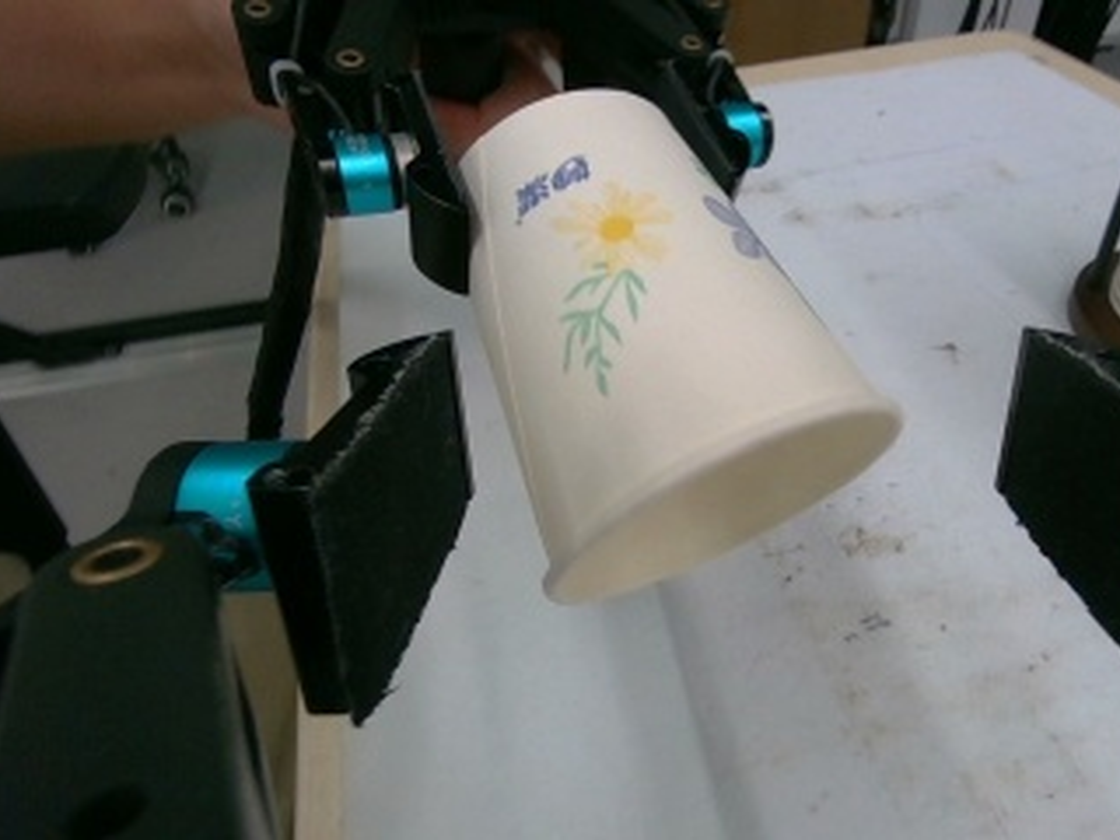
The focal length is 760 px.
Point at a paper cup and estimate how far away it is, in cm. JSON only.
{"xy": [698, 414], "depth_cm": 10.8}
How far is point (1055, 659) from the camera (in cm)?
22.8
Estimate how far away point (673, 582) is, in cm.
25.1
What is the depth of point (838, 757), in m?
0.21
